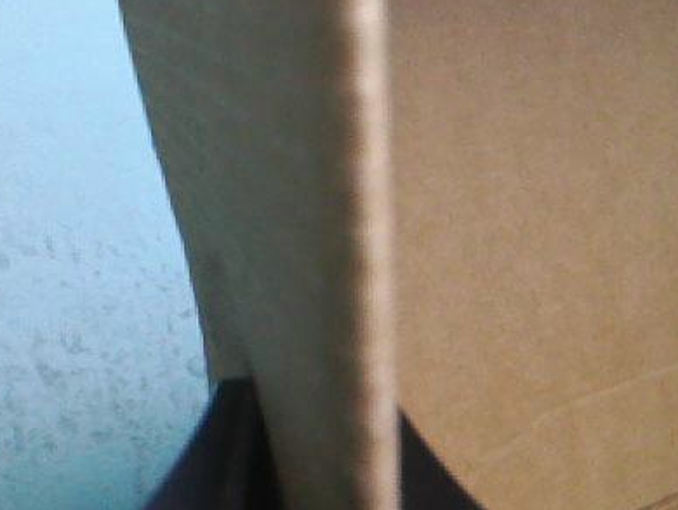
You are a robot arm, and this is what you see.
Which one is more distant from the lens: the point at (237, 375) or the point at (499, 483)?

the point at (499, 483)

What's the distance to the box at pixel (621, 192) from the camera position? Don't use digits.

twenty-one centimetres

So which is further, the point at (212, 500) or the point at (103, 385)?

the point at (103, 385)

